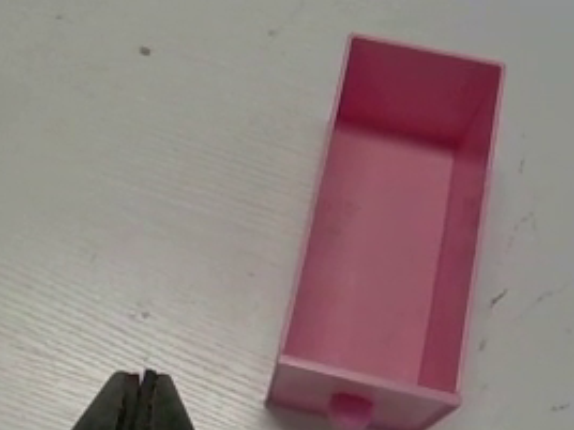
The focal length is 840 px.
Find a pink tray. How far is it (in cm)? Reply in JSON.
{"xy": [375, 336], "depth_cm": 41.3}
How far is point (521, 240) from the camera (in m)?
0.431
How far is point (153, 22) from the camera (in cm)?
48.3
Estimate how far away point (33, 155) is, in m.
0.455
